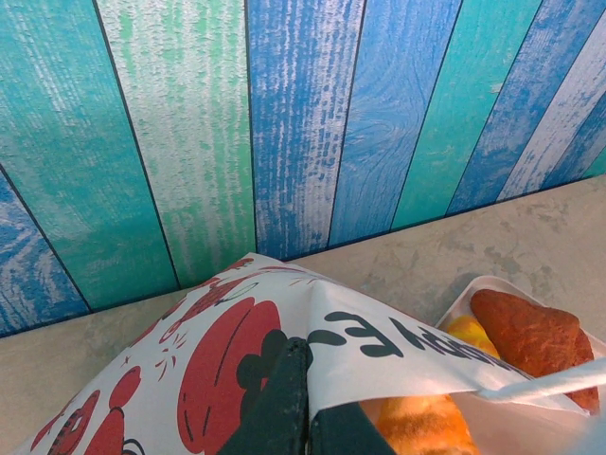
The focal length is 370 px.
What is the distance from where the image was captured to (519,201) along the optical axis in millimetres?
550

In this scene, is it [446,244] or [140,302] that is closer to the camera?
[140,302]

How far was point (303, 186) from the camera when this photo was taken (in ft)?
1.30

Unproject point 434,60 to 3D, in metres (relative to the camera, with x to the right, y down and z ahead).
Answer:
(0.122, -0.158, 0.347)

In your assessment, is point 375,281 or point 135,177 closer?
point 135,177

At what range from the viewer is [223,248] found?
41.6 cm

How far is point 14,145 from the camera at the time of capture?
10.30 inches

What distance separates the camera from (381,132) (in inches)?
15.19

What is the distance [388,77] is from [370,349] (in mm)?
308

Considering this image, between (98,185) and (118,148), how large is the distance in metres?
0.04

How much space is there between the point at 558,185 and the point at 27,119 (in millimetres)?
710

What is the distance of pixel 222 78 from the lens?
28.5cm

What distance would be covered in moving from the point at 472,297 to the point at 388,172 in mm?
170

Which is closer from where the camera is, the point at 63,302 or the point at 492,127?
the point at 63,302

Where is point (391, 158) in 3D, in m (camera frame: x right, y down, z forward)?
(0.098, -0.078, 0.419)

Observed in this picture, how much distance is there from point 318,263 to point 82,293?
0.844 ft

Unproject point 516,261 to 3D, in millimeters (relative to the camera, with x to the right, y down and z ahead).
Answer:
(271, 42, 470)

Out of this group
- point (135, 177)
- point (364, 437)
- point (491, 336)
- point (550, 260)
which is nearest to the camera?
point (364, 437)

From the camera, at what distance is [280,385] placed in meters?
0.07

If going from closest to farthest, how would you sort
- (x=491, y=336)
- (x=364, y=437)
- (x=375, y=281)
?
(x=364, y=437) < (x=491, y=336) < (x=375, y=281)

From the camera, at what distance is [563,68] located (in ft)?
1.38

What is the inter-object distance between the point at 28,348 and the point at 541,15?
0.59 meters

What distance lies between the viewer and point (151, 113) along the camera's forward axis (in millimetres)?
283
